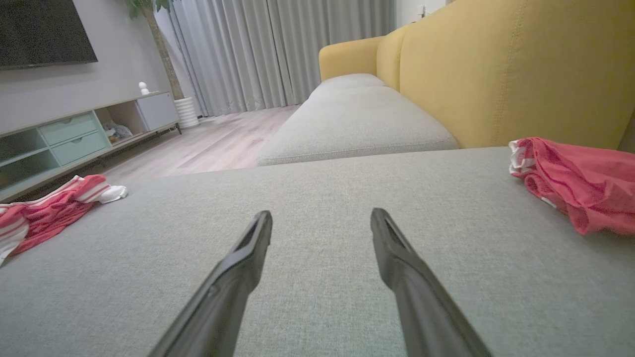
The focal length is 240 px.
the crumpled red-and-white jersey garment at x=44, y=213 distance from lens ... 14.4 in
estimated depth of point x=559, y=21 ... 16.4 in
distance from camera to point x=69, y=303 ... 9.5 in
dist the crumpled red-and-white jersey garment at x=44, y=213 to point x=559, y=21 ... 37.2 in
nearer the camera, point x=234, y=138 or point x=250, y=87 ... Point x=234, y=138
